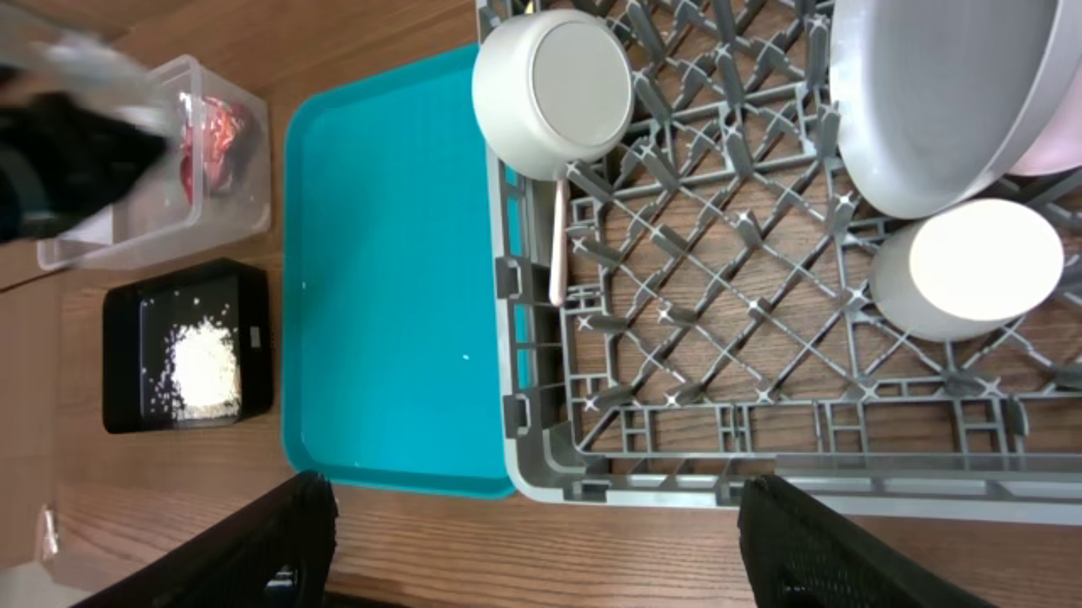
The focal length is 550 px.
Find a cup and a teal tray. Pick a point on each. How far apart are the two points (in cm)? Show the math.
Cup: pixel (967, 269), depth ≈ 25.2 cm
Teal tray: pixel (393, 424), depth ≈ 53.6 cm
Difference in the image plane ≈ 36.6 cm
Depth difference = 53.6 − 25.2 = 28.4 cm
Straight-line distance = √(difference in the image plane² + depth difference²) = √(36.6² + 28.4²) = 46.3 cm
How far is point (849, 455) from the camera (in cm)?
35.5
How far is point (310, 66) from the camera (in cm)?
63.0
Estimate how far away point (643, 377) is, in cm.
41.7
